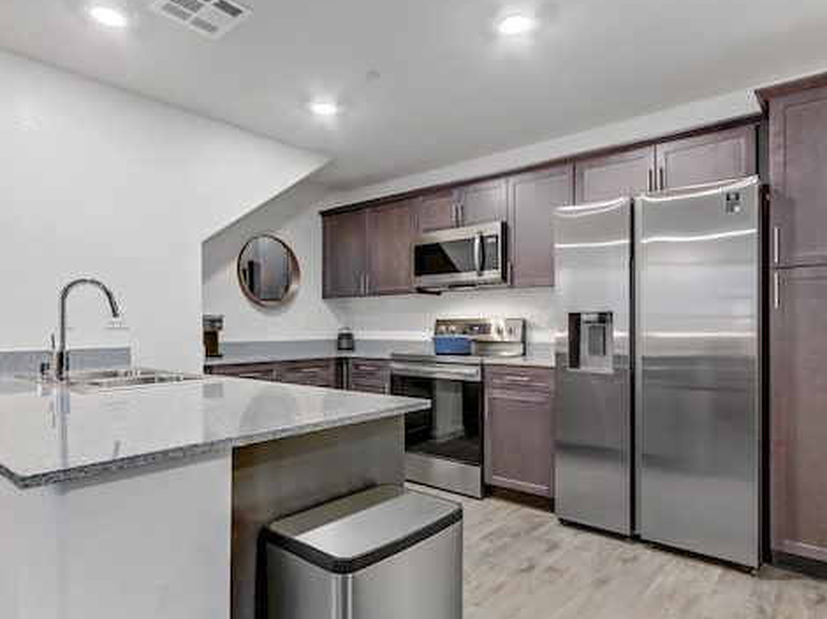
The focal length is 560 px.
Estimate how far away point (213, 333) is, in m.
4.152
